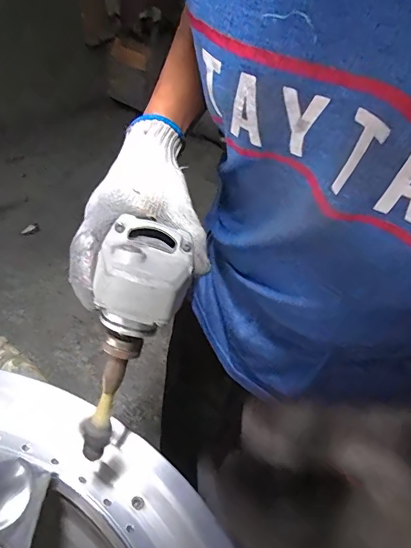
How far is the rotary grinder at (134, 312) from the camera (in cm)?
30.1
